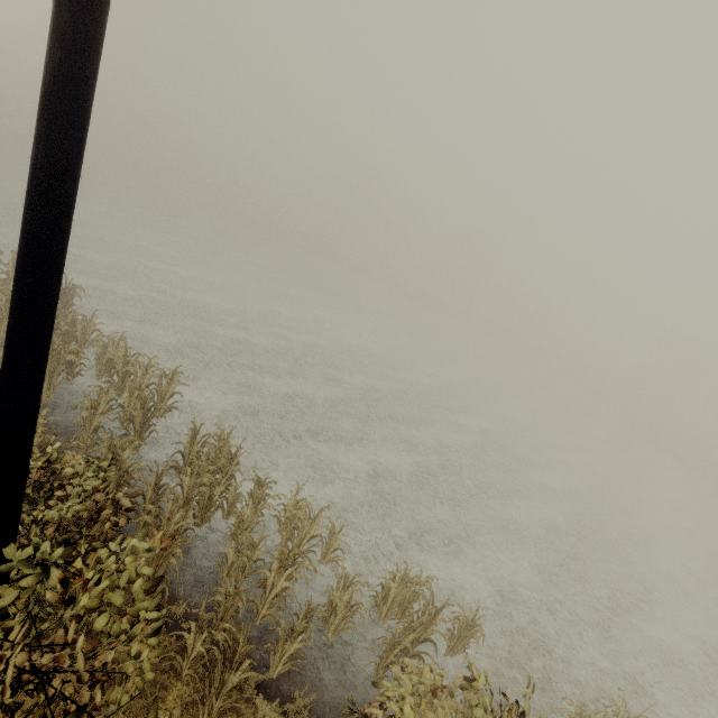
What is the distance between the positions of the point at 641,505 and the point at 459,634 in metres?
18.6

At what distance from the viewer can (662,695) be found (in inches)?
360

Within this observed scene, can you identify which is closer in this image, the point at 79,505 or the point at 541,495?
the point at 79,505

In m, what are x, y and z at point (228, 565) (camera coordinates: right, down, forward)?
(-2.59, 4.10, 7.11)

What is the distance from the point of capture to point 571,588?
11.4 m

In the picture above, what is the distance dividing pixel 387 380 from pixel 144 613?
59.9 ft

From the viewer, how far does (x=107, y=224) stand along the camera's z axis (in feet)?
96.3

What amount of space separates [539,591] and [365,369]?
1383cm

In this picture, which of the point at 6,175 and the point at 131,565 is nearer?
the point at 131,565

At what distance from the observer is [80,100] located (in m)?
2.13

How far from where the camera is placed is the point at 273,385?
1566cm

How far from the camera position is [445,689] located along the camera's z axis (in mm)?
4473

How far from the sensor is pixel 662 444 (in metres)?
34.2

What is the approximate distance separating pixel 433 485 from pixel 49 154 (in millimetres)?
13739

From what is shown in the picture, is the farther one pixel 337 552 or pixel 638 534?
pixel 638 534

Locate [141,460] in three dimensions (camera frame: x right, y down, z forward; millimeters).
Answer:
(-5622, 2629, 9297)

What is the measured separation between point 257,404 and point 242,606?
315 inches

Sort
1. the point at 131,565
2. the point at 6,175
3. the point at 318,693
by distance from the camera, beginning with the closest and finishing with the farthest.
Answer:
the point at 131,565 → the point at 318,693 → the point at 6,175

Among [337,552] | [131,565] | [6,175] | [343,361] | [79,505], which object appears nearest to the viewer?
[131,565]

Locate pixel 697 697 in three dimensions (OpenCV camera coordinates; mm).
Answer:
(8966, 8966, 9516)

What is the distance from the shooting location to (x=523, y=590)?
1051 centimetres
